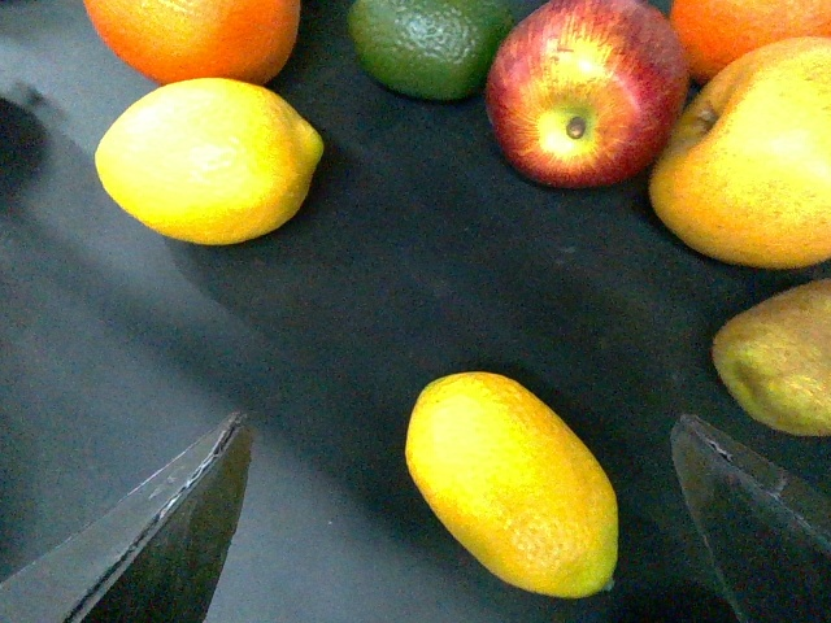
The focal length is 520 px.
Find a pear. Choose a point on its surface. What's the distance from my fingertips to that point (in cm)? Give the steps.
Where the fingertips would meet: pixel (456, 433), depth: about 10.0 cm
Pear: pixel (779, 357), depth: about 18.1 cm
Ahead = object depth - fingertip depth = 18.1 - 10.0 = 8.1 cm
Right of the fingertips: about 12.0 cm
Down from the fingertips: about -0.8 cm
Total distance = sqrt(ahead^2 + right^2 + down^2) = sqrt(8.1^2 + 12.0^2 + (-0.8)^2) = 14.5 cm
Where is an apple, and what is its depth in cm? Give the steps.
Location: (584, 88)
Opposite edges: (486, 94), (686, 94)
Apparent size = 686 - 486 = 200 px
True size: about 7.8 cm
Distance from the camera = focal length * true size / apparent size = 520 * 7.8 / 200 = 20.3 cm
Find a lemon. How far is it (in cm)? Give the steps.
Location: (513, 480)
Opposite edges: (420, 391), (612, 583)
Apparent size = sqrt((612 - 420)^2 + (583 - 391)^2) = 272 px
True size: about 8.6 cm
Distance from the camera = focal length * true size / apparent size = 520 * 8.6 / 272 = 16.4 cm
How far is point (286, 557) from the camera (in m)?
0.191
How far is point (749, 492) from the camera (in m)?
0.080
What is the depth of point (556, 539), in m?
0.150
